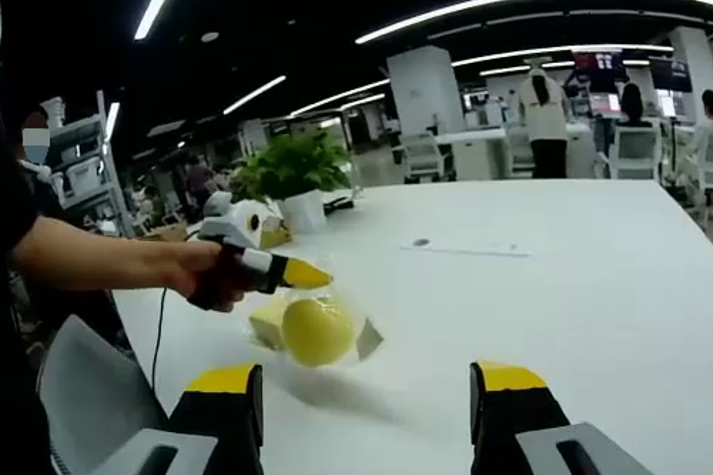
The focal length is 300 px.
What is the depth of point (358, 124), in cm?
553.0
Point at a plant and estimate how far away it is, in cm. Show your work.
Pixel: (294, 167)
Opposite edges: (287, 136), (293, 196)
Apparent size = sqrt((293 - 287)^2 + (196 - 136)^2) = 60 px
Actual size ≈ 18.4 cm
Distance from the camera = focal length * actual size / apparent size = 300 * 18.4 / 60 = 92.0 cm
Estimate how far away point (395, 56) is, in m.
5.13
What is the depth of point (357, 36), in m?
3.81
